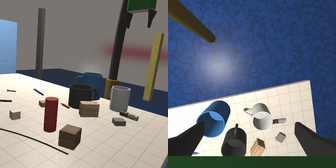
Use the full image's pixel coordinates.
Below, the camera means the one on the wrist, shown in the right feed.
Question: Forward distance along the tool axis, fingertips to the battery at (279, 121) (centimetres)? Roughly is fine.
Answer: 32 centimetres

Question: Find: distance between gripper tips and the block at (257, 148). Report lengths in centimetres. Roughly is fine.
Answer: 38 centimetres

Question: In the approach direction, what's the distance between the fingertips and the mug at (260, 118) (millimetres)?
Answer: 331 millimetres

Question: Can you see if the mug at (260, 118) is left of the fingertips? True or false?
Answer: false

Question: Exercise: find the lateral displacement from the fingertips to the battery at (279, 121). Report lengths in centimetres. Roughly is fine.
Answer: 12 centimetres right

